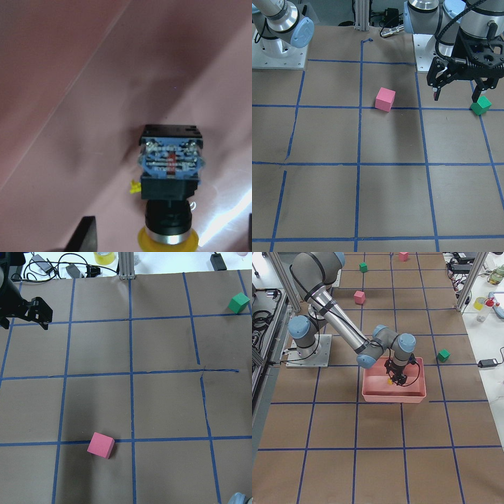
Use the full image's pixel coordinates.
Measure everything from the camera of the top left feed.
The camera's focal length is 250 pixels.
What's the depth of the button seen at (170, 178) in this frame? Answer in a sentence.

As far as I can tell, the button seen at (170, 178) is 14 centimetres from the camera.

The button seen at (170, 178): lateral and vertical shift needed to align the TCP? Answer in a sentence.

Aligning the claw with the button seen at (170, 178) in the gripper's own frame takes 0 centimetres left and 3 centimetres up.

